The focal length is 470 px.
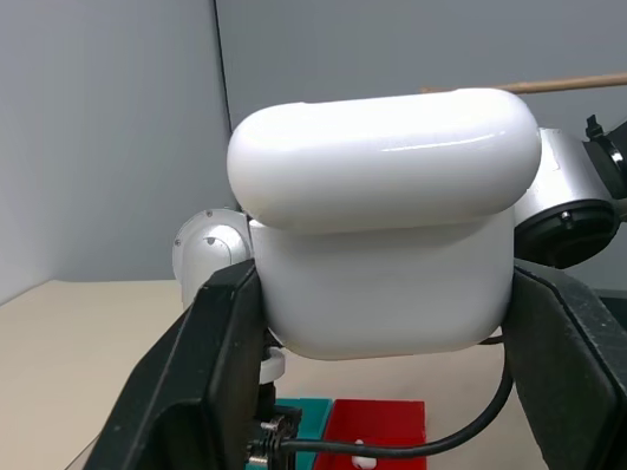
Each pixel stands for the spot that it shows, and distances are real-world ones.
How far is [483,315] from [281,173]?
0.153 feet

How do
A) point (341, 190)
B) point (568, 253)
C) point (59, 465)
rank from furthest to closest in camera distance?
point (59, 465) → point (568, 253) → point (341, 190)

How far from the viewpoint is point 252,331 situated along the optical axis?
3.28 inches

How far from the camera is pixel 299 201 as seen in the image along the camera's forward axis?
0.07 meters

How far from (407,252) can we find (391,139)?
0.89 inches

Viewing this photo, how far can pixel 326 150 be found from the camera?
0.231 ft

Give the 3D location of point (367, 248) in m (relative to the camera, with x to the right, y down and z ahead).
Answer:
(0.010, 0.002, 0.083)

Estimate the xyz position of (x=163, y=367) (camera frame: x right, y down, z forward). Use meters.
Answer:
(-0.021, 0.018, 0.064)

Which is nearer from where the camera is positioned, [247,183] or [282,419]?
[247,183]

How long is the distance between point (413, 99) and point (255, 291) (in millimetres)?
44

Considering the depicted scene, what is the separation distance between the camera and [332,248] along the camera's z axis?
8.4cm

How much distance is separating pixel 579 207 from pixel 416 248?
6.97 inches

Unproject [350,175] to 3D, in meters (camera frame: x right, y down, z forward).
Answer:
(0.006, -0.009, 0.071)

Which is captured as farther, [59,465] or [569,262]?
[59,465]

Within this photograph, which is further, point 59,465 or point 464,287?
point 59,465

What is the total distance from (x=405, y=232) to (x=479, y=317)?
2.2 cm

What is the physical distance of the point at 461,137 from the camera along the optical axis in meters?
0.07

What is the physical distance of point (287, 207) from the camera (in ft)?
0.24

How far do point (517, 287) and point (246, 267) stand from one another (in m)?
0.05

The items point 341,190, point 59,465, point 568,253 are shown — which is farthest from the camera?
point 59,465

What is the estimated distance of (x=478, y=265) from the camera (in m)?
0.08

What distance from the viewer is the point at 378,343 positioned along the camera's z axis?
3.51 inches

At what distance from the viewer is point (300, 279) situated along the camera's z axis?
86 mm
